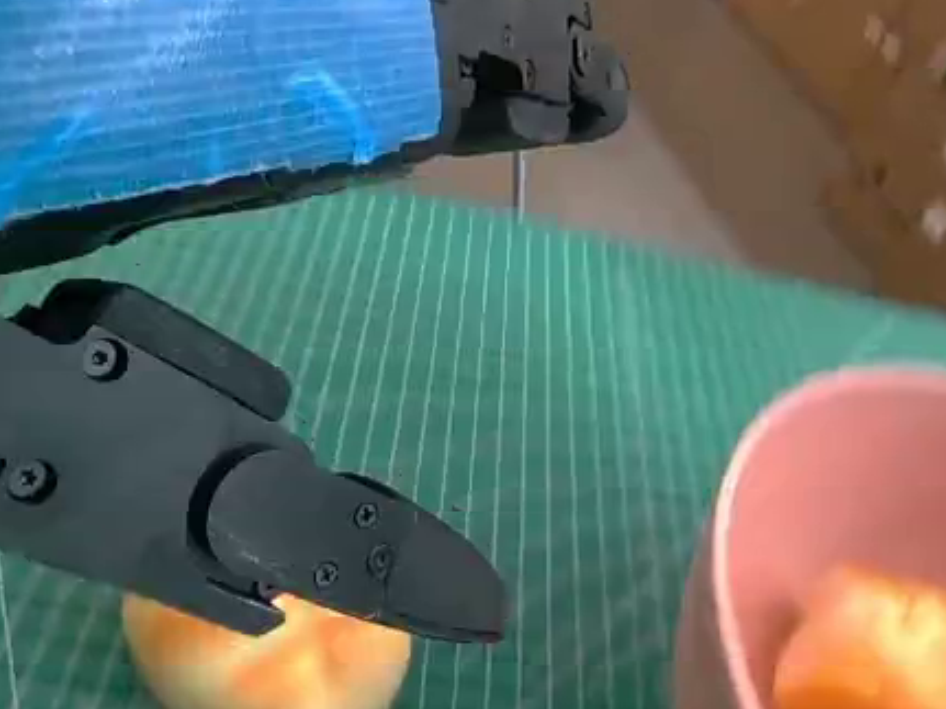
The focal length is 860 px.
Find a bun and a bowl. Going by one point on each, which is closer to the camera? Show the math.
Bun: at (266, 679), depth ≈ 21.0 cm
Bowl: at (782, 501), depth ≈ 25.0 cm
Comparison: 21.0 < 25.0
Closer: bun
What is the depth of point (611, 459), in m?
0.33
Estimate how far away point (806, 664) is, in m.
0.23
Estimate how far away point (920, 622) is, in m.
0.22
